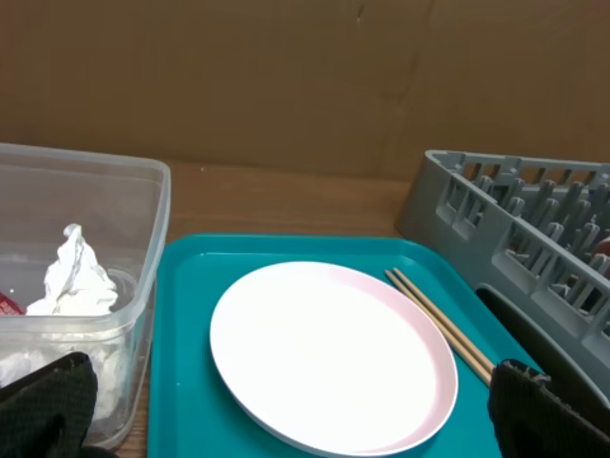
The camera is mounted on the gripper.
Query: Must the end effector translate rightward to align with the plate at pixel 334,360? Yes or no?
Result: yes
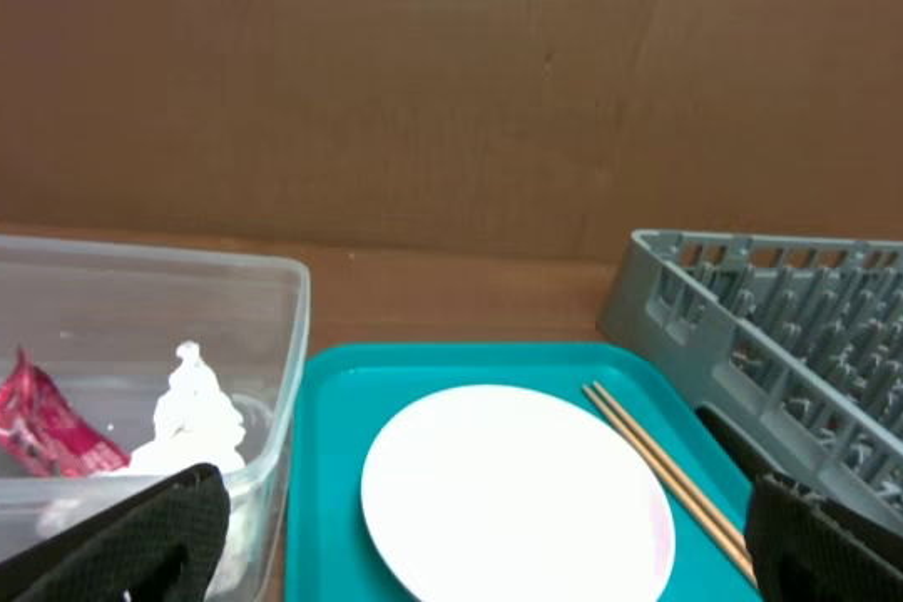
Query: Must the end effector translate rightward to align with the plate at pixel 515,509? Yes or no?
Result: yes
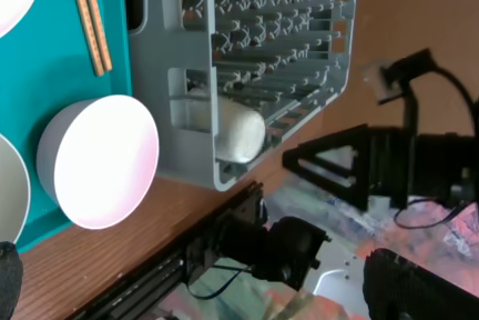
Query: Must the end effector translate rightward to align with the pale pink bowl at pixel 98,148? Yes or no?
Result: no
